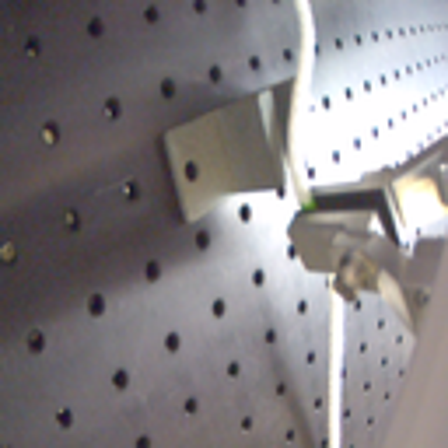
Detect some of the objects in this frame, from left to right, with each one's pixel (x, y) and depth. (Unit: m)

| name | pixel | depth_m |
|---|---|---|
| metal pegboard | [124, 323] | 0.133 |
| metal bracket | [232, 148] | 0.153 |

